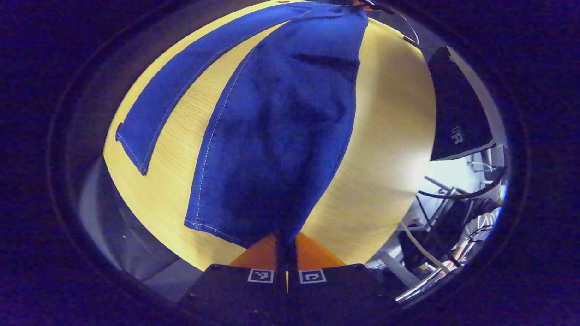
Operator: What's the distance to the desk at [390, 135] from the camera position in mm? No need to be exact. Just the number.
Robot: 199
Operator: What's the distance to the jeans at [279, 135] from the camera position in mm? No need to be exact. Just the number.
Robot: 176
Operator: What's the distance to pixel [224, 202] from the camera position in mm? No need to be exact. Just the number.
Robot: 175
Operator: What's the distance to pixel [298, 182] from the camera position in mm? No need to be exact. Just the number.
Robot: 175
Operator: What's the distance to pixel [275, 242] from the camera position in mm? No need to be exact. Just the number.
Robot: 118
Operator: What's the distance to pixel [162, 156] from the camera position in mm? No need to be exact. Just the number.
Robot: 187
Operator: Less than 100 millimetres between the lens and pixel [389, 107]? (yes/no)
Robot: no
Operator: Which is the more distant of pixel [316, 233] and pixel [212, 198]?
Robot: pixel [316, 233]
